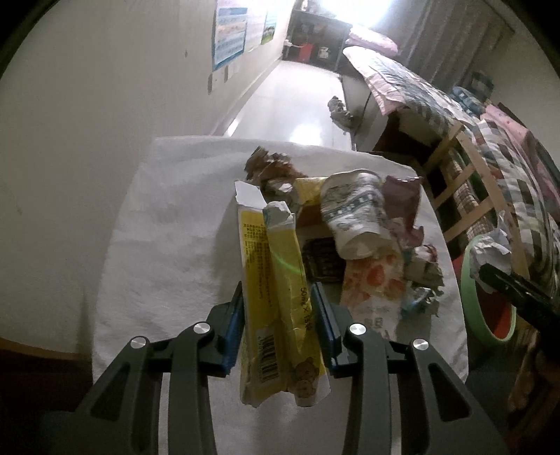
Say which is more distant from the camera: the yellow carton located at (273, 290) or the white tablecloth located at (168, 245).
white tablecloth
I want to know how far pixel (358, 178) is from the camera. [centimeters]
20.6
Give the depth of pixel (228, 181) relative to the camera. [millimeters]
290
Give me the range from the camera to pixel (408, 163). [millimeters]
787
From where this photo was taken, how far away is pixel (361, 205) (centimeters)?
18.5
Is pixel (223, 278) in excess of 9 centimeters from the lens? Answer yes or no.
yes
